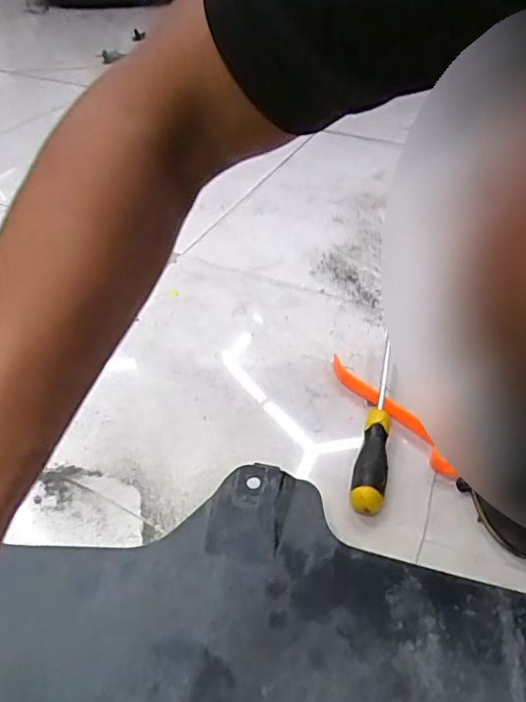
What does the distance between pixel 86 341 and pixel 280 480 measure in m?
0.24

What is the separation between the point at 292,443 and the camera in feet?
1.79

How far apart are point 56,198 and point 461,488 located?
0.44 meters

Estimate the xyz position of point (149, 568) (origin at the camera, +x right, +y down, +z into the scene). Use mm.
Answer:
(-93, 179, 423)

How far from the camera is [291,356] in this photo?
651 mm

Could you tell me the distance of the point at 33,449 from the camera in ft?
0.78

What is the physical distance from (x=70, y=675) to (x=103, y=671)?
2.3cm

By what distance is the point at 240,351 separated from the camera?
65.1 cm

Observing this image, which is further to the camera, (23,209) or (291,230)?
(291,230)

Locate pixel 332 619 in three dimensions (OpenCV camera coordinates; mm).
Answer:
(53, 207, 397)

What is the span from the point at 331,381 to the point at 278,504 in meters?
0.22

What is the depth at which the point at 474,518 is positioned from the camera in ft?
1.60

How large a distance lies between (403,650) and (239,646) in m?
0.12

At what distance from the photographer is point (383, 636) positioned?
38.9 centimetres

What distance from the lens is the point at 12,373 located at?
0.23 m

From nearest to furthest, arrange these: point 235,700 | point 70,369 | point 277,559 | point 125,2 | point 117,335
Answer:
point 70,369 < point 117,335 < point 235,700 < point 277,559 < point 125,2

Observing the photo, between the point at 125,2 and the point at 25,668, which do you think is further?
the point at 125,2

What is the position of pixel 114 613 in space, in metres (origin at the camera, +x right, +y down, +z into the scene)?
(-0.115, 0.205, 0.400)

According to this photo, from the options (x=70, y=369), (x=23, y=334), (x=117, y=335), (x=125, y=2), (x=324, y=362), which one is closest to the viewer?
(x=23, y=334)

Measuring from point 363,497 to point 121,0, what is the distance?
7.514ft

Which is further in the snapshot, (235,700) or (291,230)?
(291,230)

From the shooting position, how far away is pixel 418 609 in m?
0.40

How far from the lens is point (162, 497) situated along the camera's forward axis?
0.49 metres
